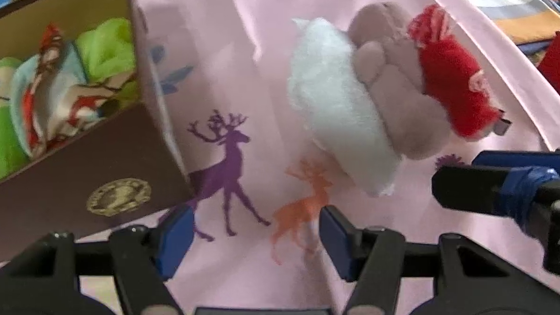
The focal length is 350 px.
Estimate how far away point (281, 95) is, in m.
0.31
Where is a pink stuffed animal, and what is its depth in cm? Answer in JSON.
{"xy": [385, 59], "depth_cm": 25.0}
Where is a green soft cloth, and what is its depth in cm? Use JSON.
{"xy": [105, 48], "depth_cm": 28.0}
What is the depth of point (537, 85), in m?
0.31
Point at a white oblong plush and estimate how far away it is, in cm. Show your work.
Position in the image: (336, 105)
Edge pixels: (306, 121), (369, 95)
Size in pixels = sqrt((369 - 306)**2 + (121 - 95)**2) = 68 px
Real size ~ 5.0 cm
Depth = focal length * real size / size in pixels = 350 * 5.0 / 68 = 25.7 cm
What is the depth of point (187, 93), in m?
0.33
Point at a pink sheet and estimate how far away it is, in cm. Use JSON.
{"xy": [220, 3], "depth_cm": 40.6}
